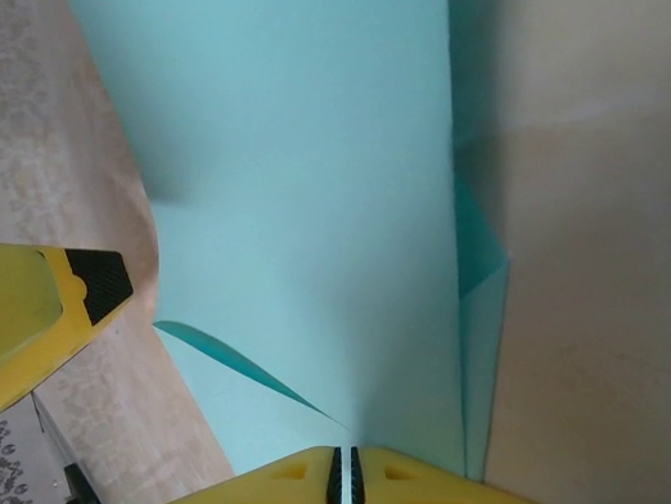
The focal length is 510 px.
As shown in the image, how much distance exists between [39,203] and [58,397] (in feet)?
0.751

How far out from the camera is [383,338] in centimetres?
7.8

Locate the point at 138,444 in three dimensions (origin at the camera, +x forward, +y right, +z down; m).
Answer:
(0.243, -0.096, 0.094)

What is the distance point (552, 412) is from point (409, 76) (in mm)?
45

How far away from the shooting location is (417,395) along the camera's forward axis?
3.01 inches

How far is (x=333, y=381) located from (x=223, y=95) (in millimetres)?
57

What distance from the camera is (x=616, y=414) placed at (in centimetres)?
5.5

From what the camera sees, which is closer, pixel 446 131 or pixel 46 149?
pixel 446 131

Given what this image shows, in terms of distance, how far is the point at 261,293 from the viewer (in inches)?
4.08

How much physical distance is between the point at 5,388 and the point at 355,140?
0.443 ft

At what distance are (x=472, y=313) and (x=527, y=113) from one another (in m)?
0.025

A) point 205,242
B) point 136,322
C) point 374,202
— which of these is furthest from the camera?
point 136,322

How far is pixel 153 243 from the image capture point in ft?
0.516

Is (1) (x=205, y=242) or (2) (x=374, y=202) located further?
(1) (x=205, y=242)

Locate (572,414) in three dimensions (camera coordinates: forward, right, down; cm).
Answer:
(5.9, 2.9, 2.0)

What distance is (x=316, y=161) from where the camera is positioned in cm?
8.0

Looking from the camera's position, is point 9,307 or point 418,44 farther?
point 9,307

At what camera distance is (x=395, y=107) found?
0.066 metres

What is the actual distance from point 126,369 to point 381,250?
0.617 ft

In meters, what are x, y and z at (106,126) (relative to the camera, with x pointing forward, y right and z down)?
(0.164, -0.073, -0.040)

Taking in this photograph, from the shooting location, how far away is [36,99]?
22.9cm

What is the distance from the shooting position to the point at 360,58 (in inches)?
2.68

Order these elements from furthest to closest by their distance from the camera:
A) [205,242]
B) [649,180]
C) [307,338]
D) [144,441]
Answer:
[144,441] → [205,242] → [307,338] → [649,180]
